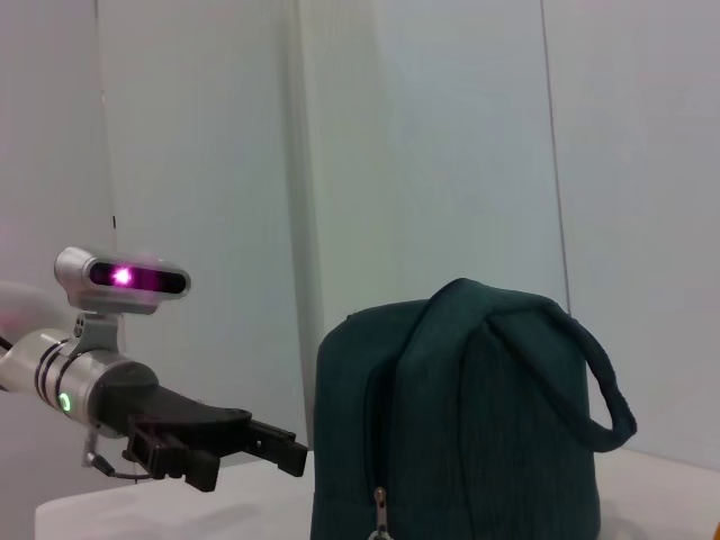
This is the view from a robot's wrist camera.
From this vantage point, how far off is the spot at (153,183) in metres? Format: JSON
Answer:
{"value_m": 1.39}
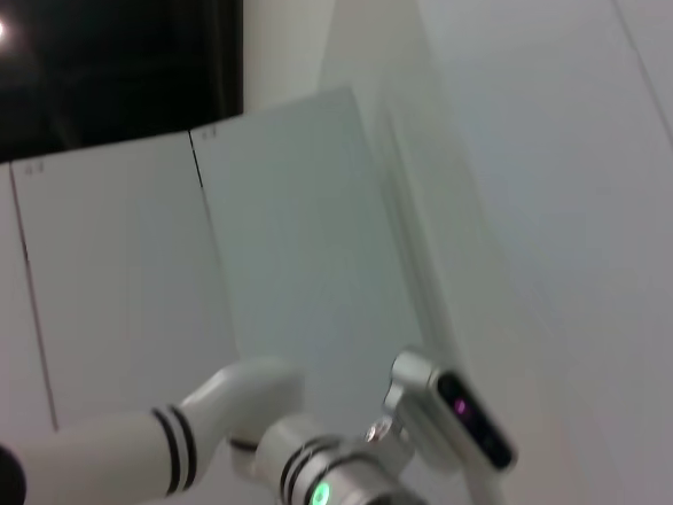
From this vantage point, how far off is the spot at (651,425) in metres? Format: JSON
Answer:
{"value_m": 0.67}
